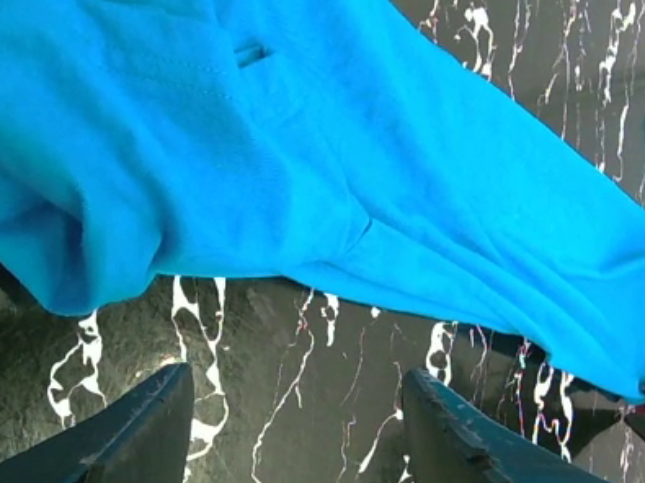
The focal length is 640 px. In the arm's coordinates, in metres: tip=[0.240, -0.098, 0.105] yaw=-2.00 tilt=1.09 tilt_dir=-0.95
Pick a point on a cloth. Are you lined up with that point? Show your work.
Cloth: at (128, 93)
Going straight down, the gripper lands at: (104, 358)
Gap right in the picture ≈ -0.012 m (as if seen from straight overhead; perspective puts the point's pixel right of the landing spot)
Gap up in the picture ≈ 0.080 m
Picture right, in the arm's axes = (cos(yaw), sin(yaw)) = (cos(-2.00), sin(-2.00)) = (-0.416, -0.909)
Picture up, in the arm's axes = (-sin(yaw), cos(yaw)) = (0.909, -0.416)
Move = gap right × picture right + gap up × picture up = -0.012 × (-0.416, -0.909) + 0.080 × (0.909, -0.416) = (0.078, -0.022) m
Goal = tip + move = (0.240, -0.098) + (0.078, -0.022) = (0.318, -0.120) m
Distance to move = √(0.078² + (-0.022)²) = 0.081 m
Lined up (within 0.02 m)? 0.081 ≥ 0.02, so no
